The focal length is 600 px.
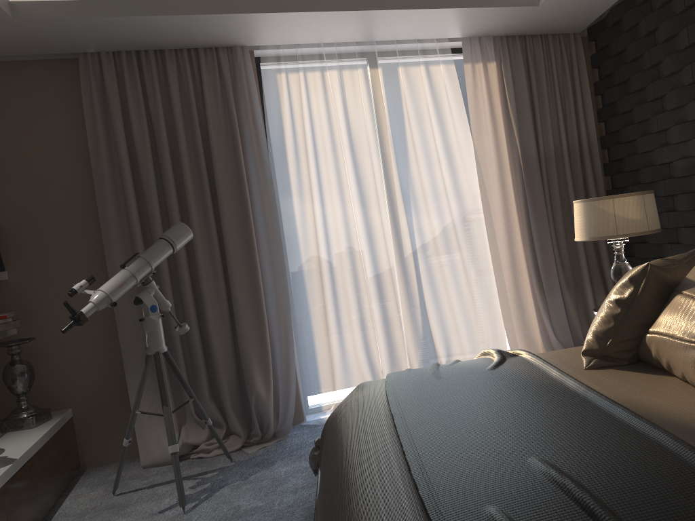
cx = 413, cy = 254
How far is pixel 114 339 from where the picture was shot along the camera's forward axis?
3.71 meters

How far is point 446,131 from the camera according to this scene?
4.24 meters

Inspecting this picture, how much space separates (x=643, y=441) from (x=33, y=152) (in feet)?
12.2

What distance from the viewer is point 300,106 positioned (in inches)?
155

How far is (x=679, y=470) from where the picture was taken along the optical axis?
124 cm

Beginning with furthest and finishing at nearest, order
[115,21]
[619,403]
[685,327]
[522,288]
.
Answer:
[522,288] > [115,21] > [685,327] > [619,403]

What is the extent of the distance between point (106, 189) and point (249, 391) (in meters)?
1.49

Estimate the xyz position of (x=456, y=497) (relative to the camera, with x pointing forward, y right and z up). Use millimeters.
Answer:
(1284, 92, -523)

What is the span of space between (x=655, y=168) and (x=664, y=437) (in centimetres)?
274

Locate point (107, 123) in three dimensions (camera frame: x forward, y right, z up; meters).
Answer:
(3.63, -1.86, 0.80)

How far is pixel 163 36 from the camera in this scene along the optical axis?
3487 millimetres

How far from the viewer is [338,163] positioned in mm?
4001

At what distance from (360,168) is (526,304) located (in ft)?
5.03

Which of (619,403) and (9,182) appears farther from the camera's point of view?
(9,182)

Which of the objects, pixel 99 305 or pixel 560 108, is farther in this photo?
pixel 560 108

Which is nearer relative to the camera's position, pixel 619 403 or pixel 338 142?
pixel 619 403

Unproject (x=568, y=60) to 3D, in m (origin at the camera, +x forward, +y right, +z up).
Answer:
(4.54, 1.18, 1.48)

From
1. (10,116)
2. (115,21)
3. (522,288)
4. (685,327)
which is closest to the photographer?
(685,327)

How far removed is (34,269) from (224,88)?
1.59 meters

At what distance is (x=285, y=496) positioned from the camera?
2.89 metres

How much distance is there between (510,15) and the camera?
392cm

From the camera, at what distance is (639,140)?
3.89 metres

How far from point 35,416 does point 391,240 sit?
2.35m
